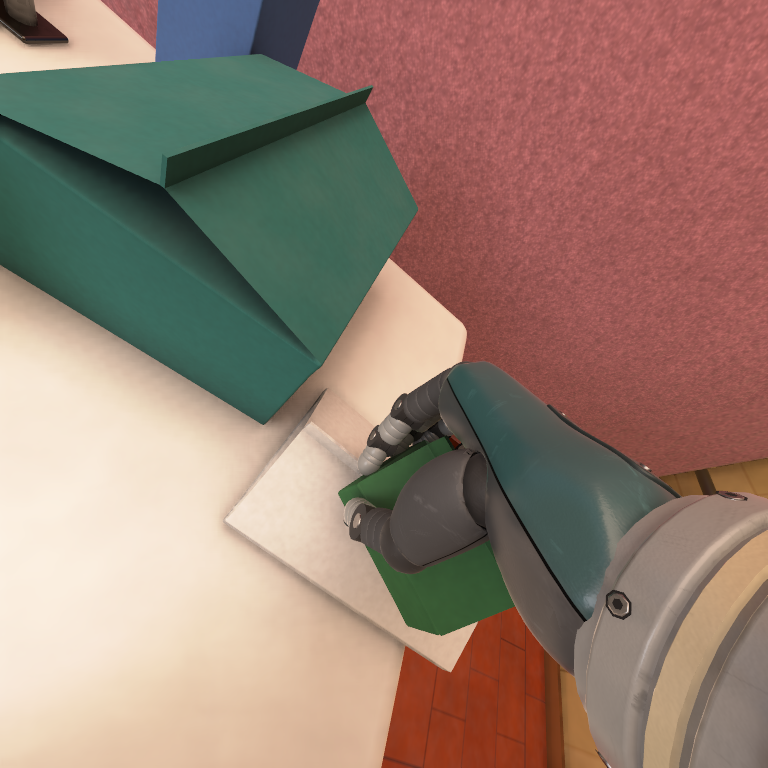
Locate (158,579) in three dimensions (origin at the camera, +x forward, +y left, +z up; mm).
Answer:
(189, 134, -116)

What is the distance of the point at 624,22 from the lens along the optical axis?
49.5 centimetres

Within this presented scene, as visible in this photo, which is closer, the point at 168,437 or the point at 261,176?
the point at 261,176

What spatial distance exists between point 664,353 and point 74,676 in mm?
1166

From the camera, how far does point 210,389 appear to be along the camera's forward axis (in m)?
0.246

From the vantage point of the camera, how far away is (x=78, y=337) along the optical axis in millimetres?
217

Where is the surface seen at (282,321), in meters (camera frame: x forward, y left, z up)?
(0.179, 0.057, 0.035)

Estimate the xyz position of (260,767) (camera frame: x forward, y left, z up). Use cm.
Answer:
(18.1, 7.0, -21.8)

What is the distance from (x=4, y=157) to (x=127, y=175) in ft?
0.159

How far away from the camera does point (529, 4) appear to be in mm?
509

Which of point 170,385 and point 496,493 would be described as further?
point 170,385

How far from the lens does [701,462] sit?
3.575ft

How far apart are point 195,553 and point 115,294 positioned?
169mm

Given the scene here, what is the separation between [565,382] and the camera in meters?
1.017

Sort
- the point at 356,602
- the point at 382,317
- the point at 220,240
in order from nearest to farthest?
the point at 220,240, the point at 356,602, the point at 382,317

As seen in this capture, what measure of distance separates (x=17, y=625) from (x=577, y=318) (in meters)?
1.032

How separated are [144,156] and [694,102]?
32.47 inches

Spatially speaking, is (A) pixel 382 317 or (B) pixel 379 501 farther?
(A) pixel 382 317

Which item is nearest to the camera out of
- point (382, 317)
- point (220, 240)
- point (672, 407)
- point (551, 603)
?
point (551, 603)

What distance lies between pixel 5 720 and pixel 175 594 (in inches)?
2.75

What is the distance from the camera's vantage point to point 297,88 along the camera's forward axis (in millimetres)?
264

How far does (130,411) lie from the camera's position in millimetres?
216

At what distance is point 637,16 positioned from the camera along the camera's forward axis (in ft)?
1.601
